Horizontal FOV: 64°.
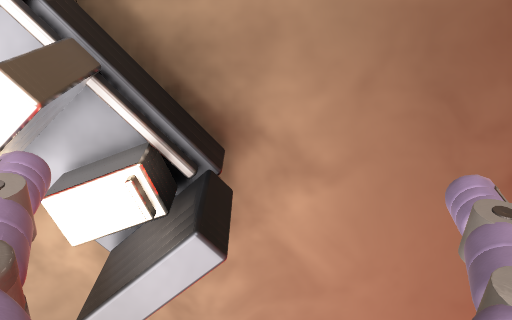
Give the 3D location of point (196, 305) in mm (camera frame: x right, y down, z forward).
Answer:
(-40, 98, 273)

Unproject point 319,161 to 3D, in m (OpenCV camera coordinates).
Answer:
(0.036, 0.001, 0.228)

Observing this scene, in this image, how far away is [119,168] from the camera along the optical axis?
0.171 m

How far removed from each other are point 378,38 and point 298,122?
2.27 inches

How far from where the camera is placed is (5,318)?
70 mm

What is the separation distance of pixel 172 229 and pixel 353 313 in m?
0.166

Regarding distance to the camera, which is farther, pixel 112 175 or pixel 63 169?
pixel 63 169

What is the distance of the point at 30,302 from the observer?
27.1 cm

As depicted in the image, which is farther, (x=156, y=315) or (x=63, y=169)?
(x=156, y=315)

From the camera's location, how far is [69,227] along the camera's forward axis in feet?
0.595

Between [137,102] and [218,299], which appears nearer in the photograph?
[137,102]

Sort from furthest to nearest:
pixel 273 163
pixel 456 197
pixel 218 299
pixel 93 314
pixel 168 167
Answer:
pixel 218 299 → pixel 273 163 → pixel 168 167 → pixel 93 314 → pixel 456 197

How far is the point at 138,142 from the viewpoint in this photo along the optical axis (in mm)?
192

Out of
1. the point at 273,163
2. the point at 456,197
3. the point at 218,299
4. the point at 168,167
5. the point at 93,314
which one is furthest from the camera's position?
the point at 218,299

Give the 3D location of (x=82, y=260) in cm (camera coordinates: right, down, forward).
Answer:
(-11.0, 6.3, 25.7)

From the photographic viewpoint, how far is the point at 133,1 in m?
0.192

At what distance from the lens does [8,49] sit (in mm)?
174

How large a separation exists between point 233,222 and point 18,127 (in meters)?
0.141

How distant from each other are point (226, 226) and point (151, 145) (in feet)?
0.171

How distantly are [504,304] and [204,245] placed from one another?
0.324 ft

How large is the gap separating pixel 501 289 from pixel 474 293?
13 mm

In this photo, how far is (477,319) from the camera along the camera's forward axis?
0.082 meters

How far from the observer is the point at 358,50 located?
0.202 m
